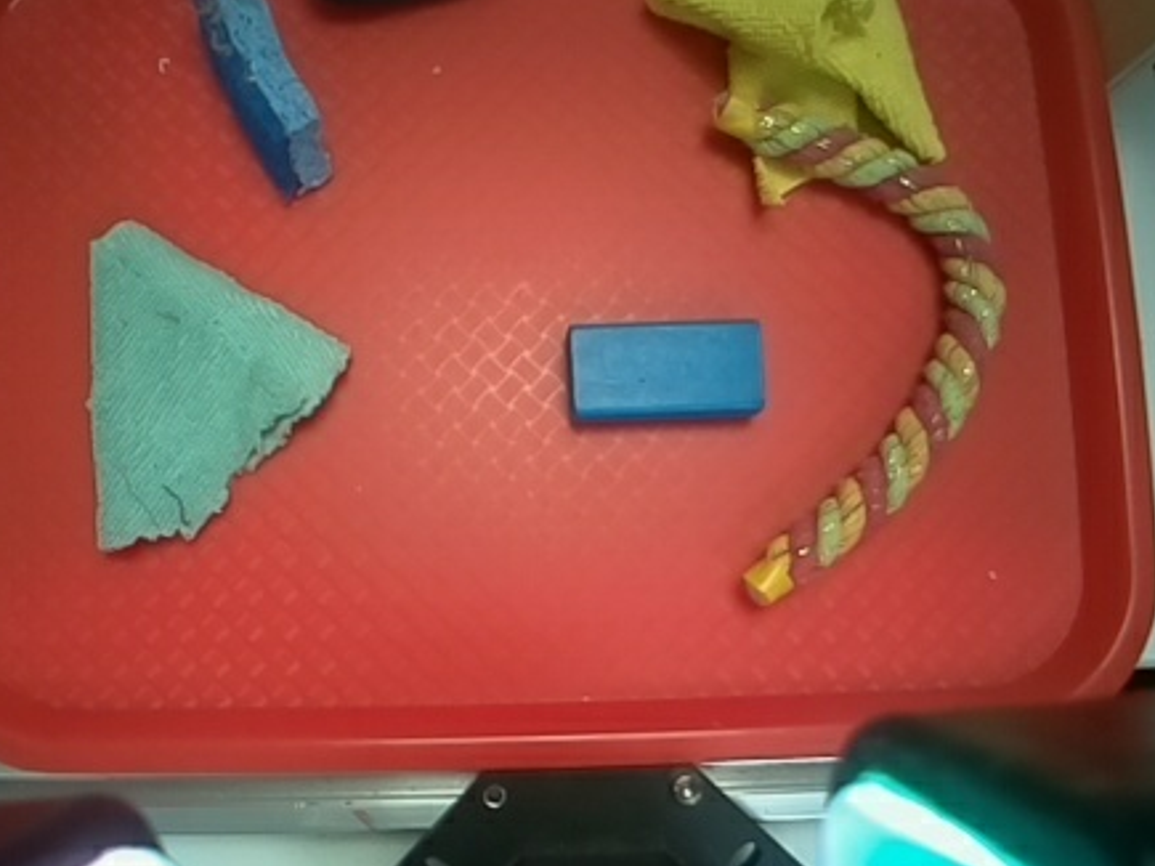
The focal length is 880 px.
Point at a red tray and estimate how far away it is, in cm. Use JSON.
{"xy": [481, 662], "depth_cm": 28.8}
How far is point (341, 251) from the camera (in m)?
0.296
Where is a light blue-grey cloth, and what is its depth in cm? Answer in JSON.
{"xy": [197, 383], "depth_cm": 28.8}
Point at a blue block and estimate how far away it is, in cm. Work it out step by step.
Pixel: (667, 373)
Opposite edges: (569, 373), (763, 373)
Apparent span = 763 − 569 = 194 px
Actual span ≈ 6.2 cm
Distance from the camera = focal length × actual span / apparent span = 880 × 6.2 / 194 = 28.1 cm
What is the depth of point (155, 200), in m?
0.297
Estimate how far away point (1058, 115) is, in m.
0.298
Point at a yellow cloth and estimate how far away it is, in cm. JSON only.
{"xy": [803, 9], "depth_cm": 26.3}
